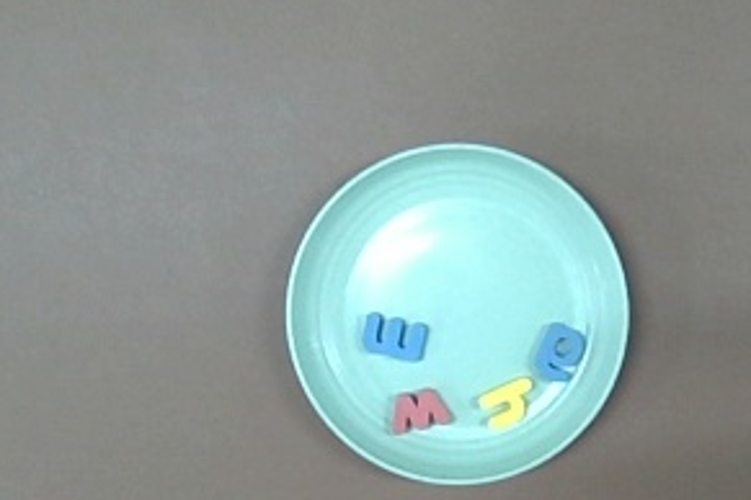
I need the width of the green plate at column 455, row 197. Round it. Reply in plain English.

To fit around the green plate at column 455, row 197, the fingers should spread 0.20 metres.

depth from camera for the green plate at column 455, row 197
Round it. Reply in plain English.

The range from the camera to the green plate at column 455, row 197 is 0.59 metres.

